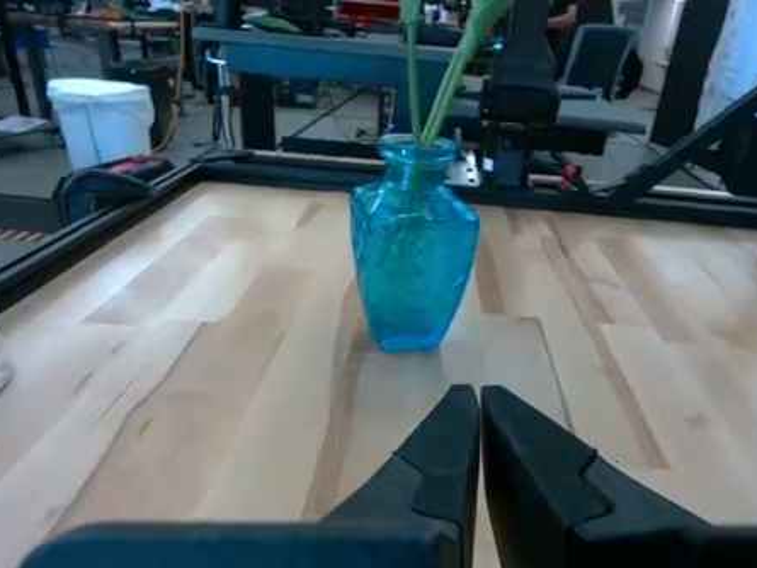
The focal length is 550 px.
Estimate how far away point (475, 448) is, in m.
0.078
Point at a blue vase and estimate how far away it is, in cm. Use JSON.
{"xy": [412, 221], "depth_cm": 30.2}
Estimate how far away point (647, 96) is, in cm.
540.7
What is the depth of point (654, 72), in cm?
516.5
